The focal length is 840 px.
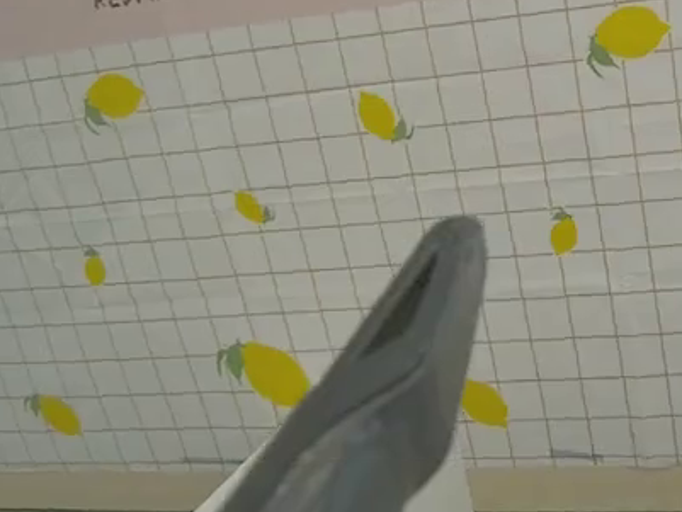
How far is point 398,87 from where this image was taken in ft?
2.919

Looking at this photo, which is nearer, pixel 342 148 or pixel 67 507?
pixel 342 148

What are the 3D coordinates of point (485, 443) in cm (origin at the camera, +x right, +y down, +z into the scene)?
(16.5, 21.7, 99.7)

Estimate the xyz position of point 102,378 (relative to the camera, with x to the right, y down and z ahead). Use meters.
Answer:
(-0.282, 0.150, 1.223)

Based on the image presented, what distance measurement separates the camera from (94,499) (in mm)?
1315

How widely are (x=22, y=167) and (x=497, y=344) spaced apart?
60.3cm

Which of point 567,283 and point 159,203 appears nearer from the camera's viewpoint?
point 567,283

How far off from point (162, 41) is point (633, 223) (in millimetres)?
546

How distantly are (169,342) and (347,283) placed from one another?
0.867 ft

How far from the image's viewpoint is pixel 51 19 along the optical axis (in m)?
1.050

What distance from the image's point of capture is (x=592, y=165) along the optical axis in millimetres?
820

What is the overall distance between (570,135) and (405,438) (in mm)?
774

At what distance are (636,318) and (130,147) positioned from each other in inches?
23.81

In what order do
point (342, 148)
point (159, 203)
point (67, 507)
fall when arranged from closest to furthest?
point (342, 148)
point (159, 203)
point (67, 507)

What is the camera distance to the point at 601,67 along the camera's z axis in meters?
0.781

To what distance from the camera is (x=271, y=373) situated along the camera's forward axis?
110.1 cm

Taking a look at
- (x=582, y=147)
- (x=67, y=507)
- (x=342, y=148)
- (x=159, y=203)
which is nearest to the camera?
(x=582, y=147)

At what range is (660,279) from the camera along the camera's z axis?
2.717ft

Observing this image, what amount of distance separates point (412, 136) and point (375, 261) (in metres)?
0.153

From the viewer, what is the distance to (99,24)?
1024 mm

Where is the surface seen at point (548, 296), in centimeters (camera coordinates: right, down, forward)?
(21.6, 4.7, 89.4)

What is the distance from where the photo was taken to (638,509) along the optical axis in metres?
0.932

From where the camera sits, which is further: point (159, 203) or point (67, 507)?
point (67, 507)
